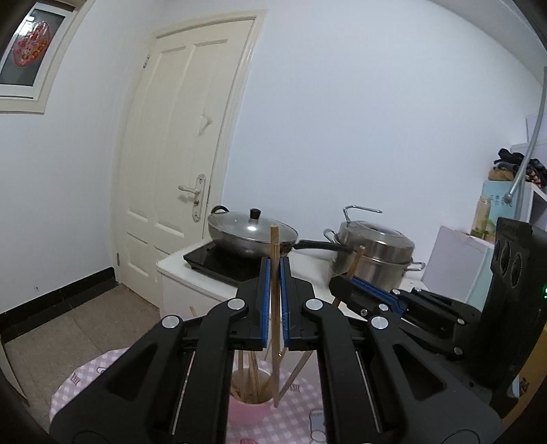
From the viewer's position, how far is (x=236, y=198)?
1.004 m

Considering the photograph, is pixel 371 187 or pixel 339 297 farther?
pixel 371 187

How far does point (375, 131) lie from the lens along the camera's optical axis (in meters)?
0.813

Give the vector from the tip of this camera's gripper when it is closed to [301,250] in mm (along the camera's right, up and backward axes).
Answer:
(120, -148, -822)

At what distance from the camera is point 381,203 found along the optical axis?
850 mm

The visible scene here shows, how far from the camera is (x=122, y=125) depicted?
1.132 metres

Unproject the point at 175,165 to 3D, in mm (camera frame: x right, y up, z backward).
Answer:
(-550, 251, -1063)

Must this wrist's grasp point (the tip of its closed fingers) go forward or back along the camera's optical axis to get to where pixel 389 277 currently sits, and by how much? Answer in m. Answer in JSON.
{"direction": "forward", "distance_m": 0.412}

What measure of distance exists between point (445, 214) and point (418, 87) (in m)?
0.636

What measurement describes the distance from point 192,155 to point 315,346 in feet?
3.654

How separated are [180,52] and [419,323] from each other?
157.7 centimetres

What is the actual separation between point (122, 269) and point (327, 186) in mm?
1610

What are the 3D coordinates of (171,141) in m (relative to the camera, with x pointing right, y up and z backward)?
(-0.590, 0.394, -1.056)

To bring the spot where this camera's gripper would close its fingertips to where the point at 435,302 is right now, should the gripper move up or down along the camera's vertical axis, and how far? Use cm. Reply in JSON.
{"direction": "down", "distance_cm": 3.6}

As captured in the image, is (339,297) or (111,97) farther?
(111,97)

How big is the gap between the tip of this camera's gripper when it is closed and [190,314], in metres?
0.569

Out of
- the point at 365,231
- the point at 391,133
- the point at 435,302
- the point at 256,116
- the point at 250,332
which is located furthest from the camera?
the point at 256,116

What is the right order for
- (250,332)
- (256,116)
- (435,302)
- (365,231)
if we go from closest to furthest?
1. (250,332)
2. (435,302)
3. (365,231)
4. (256,116)

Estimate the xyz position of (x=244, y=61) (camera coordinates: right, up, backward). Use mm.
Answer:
(-160, 772, -891)

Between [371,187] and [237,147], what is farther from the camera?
[237,147]

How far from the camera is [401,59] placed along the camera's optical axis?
0.713m

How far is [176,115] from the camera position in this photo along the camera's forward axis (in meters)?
1.030

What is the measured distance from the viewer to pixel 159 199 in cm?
112.4

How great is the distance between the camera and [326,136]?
0.869 m

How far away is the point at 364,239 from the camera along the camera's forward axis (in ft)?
1.861

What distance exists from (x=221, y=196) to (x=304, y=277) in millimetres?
565

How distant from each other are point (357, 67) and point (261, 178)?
2.376 ft
